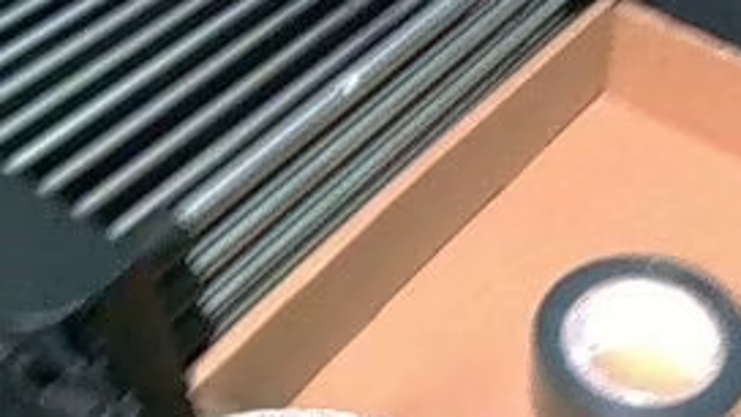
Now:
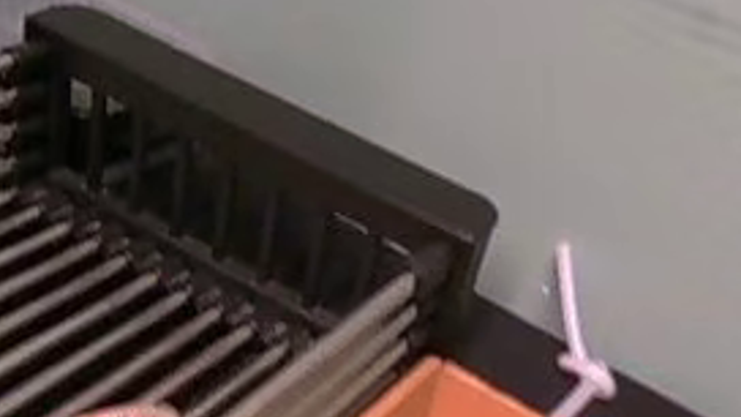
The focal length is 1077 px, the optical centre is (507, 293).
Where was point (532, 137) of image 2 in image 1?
out of view
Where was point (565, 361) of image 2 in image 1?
out of view
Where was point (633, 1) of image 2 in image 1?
out of view
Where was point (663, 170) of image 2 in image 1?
out of view
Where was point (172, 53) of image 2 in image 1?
out of view
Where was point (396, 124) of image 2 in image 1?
out of view
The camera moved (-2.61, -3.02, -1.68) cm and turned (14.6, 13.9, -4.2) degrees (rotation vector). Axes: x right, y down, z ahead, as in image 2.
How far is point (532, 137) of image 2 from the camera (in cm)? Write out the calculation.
Same point in image 1: out of view, so can't triangulate
Estimated depth ≈ 46.9 cm
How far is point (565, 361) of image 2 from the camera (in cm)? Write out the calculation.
Same point in image 1: out of view, so can't triangulate
Estimated depth ≈ 46.3 cm
